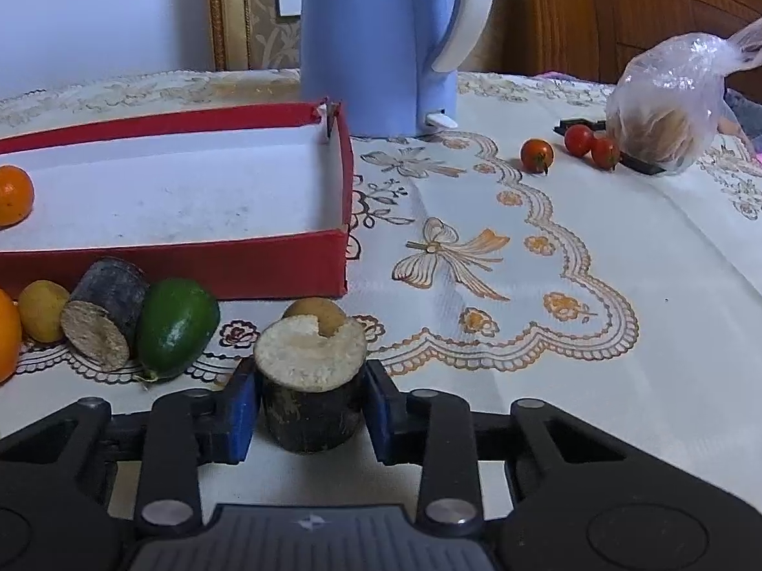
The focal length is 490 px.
**Question:** A hand sweeping in sideways from the left side of the frame would come level with which one first, the blue kettle or the green fruit at (180, 315)?
**Answer:** the green fruit

**Question:** Suppose the photo fades out column by column, beginning on the left. Is the plastic bag at (665, 105) gone before the middle of the picture?
**Answer:** no

**Question:** Which would use up less space in a suitcase: the blue kettle or the green fruit at (180, 315)?
**Answer:** the green fruit

**Question:** If you could just squeeze the blue kettle through an opening, would the green fruit at (180, 315) make it through that same opening?
**Answer:** yes

**Question:** A robot reported the blue kettle as the more distant object compared with the green fruit at (180, 315). Was that report accurate?
**Answer:** yes

**Question:** With image x growing to the right, if the target is the green fruit at (180, 315) and the gripper is at the blue kettle, is the error (target x minus gripper x) positive or negative?
**Answer:** negative

